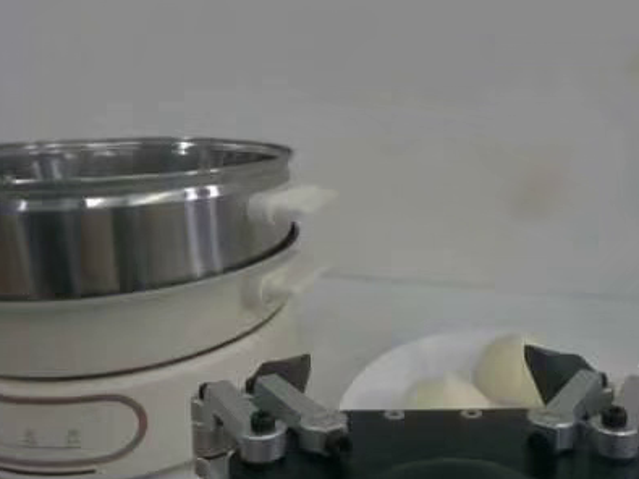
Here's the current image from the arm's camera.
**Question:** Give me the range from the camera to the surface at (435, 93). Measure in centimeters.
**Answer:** Depth: 69.4 cm.

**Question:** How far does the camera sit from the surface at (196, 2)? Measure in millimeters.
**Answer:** Looks like 773 mm.

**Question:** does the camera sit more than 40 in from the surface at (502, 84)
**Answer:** No.

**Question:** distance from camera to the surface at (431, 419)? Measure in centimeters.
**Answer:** Roughly 16.0 cm from the viewpoint.

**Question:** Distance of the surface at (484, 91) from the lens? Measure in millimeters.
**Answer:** I'd say 674 mm.

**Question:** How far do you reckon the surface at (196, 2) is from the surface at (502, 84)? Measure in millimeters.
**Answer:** That's roughly 440 mm.

